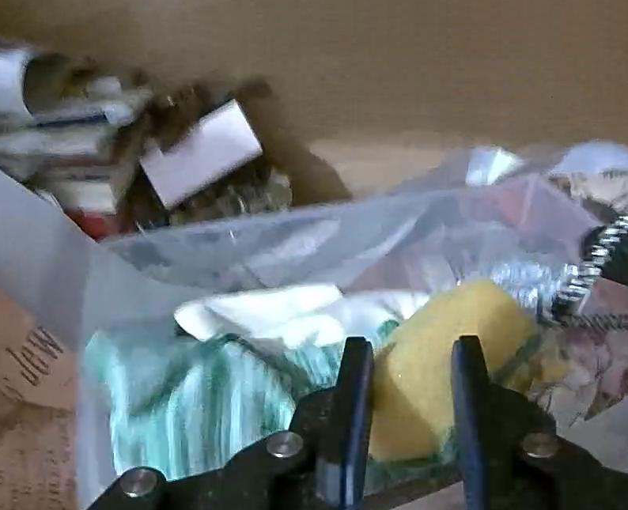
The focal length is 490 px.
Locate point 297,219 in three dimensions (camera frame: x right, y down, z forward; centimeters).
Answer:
(-0.8, -1.8, 24.1)

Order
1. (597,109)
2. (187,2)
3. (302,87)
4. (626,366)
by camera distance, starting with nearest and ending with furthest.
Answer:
(626,366) < (187,2) < (302,87) < (597,109)

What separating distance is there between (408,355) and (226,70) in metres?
0.269

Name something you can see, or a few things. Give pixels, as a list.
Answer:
- yellow sponge [444,350]
- cord [603,249]
- clear plastic bag [271,249]

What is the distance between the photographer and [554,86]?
0.359 meters

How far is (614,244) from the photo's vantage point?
0.143 m

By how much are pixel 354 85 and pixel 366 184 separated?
0.286 feet

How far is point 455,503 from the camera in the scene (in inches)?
4.92

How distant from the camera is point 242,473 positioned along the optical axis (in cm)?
7.7

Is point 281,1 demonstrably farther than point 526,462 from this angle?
Yes

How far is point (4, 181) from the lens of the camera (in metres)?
0.215

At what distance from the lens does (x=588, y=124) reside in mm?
384

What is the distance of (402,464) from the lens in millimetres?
128

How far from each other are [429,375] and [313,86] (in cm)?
27.0

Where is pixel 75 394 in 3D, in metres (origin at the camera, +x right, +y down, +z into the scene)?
(-0.122, 0.069, 0.216)

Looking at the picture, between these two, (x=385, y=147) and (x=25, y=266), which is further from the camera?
(x=385, y=147)

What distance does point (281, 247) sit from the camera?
11.63 inches

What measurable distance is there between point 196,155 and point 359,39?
0.146m
